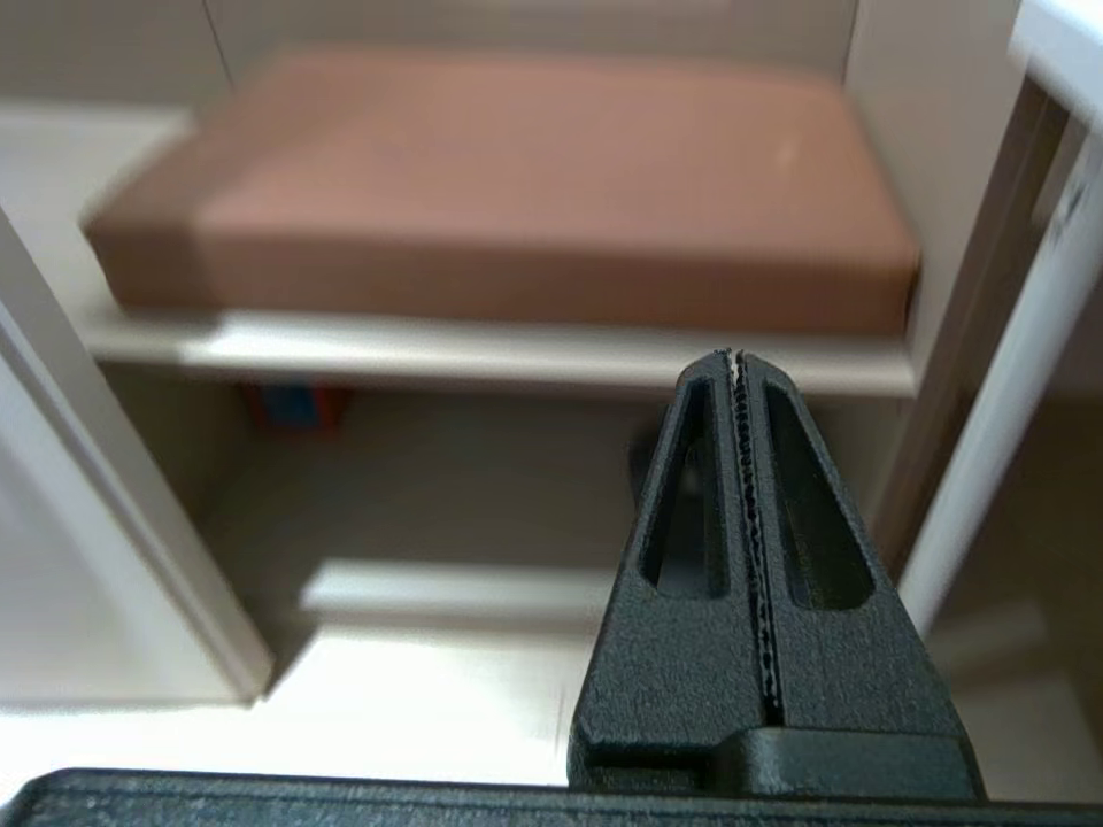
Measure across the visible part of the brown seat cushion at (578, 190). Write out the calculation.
Real size ≈ 63.4 cm
Edge pixels: (138, 173), (894, 203)
Size in pixels = sqrt((894 - 138)^2 + (203 - 173)^2) = 757 px
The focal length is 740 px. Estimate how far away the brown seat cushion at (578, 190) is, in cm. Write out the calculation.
Depth = focal length * real size / size in pixels = 740 * 63.4 / 757 = 62.0 cm
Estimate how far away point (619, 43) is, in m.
0.87
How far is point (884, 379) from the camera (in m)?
0.60
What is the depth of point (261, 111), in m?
0.71
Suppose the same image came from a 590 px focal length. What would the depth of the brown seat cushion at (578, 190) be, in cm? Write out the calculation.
Depth = focal length * real size / size in pixels = 590 * 63.4 / 757 = 49.4 cm
